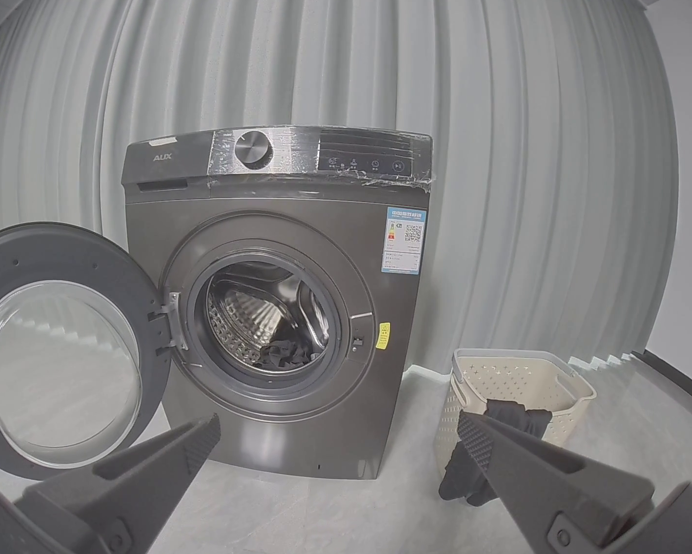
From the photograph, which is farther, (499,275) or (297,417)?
(499,275)

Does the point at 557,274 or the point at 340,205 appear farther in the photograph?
the point at 557,274

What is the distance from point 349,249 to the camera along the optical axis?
1.410 feet

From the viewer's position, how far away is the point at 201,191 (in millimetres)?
401

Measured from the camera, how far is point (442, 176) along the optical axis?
3.160 ft

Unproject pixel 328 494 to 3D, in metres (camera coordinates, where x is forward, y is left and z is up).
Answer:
(0.545, 0.041, -0.587)

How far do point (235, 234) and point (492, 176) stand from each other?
1.009 meters

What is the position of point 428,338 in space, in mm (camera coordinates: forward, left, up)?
(1142, -387, -286)

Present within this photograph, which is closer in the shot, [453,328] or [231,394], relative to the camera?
[231,394]

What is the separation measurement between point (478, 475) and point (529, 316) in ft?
2.941

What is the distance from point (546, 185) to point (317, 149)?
42.69 inches

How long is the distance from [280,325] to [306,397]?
1.064 ft

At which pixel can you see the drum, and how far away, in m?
(279, 357), 0.636 m

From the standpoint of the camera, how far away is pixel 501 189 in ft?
3.082

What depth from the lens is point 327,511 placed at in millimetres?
496

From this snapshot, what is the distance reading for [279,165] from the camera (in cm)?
38.7

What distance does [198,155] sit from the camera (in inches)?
15.11

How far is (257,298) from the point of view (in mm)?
761
